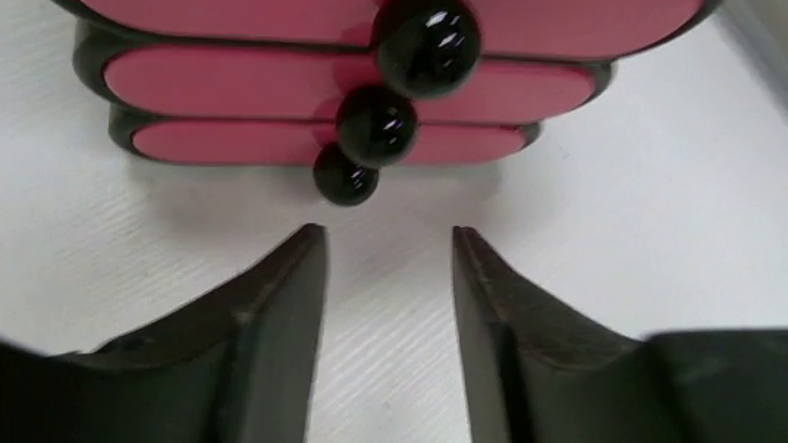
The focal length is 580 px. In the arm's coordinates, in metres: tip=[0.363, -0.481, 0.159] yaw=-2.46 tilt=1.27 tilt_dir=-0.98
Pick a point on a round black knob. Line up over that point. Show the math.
Round black knob: pixel (427, 40)
Spot straight below the gripper: (312, 309)
Offset right in the picture: about 0.005 m
Offset up in the picture: about 0.047 m
Picture right, in the arm's axes = (cos(yaw), sin(yaw)) = (cos(-2.46), sin(-2.46)) = (-0.777, -0.630)
Picture up, in the arm's axes = (-sin(yaw), cos(yaw)) = (0.630, -0.777)
Move = offset right * picture right + offset up * picture up = 0.005 * (-0.777, -0.630) + 0.047 * (0.630, -0.777) = (0.026, -0.040) m
Target = tip + move = (0.363, -0.481) + (0.026, -0.040) = (0.389, -0.521) m
Length of the move = sqrt(0.026^2 + (-0.040)^2) = 0.048 m
Already lined up (within 0.02 m)? 0.048 >= 0.02, so no
